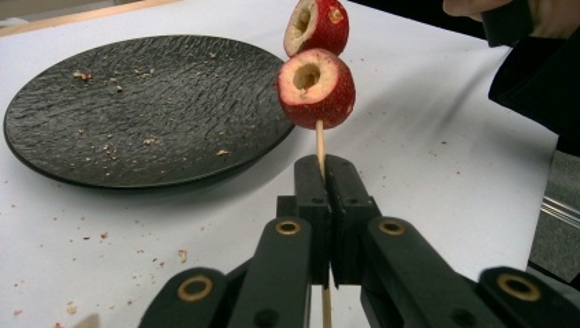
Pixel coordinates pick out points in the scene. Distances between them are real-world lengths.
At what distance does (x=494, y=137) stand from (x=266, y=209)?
0.211 meters

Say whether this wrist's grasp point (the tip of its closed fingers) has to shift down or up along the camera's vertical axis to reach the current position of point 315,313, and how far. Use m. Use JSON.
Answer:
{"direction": "down", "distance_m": 0.064}

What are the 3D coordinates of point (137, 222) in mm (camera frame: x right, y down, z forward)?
(-88, 33, 170)

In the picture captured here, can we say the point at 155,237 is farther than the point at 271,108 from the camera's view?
No

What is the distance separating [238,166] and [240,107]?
80 mm

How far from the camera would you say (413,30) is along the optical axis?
42.5 cm

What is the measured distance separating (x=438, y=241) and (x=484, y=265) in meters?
0.026

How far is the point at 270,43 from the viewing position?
36.0 centimetres

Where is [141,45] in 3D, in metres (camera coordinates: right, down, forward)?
(-0.143, -0.114, 0.284)

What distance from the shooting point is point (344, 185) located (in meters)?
0.087

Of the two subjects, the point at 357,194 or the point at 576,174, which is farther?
the point at 576,174

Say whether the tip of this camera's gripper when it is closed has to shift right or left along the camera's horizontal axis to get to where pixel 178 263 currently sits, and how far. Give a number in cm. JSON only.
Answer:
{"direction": "left", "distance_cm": 6.8}

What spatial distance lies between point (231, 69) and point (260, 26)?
150mm

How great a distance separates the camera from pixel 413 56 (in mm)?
361

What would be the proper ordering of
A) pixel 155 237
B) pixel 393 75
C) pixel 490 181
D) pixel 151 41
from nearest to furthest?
pixel 155 237, pixel 490 181, pixel 151 41, pixel 393 75

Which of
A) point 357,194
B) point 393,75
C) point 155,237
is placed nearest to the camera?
point 357,194

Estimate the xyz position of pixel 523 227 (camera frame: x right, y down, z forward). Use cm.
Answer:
(14.8, 4.0, 18.7)

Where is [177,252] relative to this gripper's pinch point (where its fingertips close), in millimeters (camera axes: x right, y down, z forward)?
(-71, 40, 46)

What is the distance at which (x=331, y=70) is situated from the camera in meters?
0.095

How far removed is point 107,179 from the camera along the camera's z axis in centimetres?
16.3

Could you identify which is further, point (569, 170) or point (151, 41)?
point (569, 170)

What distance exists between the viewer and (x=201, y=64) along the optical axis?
28.3 cm

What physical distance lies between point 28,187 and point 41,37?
0.780 ft

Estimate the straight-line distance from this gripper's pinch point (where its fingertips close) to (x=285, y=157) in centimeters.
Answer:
10.7

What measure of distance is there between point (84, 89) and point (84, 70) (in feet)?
0.086

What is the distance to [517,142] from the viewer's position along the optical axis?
25.1 cm

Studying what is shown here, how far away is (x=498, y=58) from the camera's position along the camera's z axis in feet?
1.238
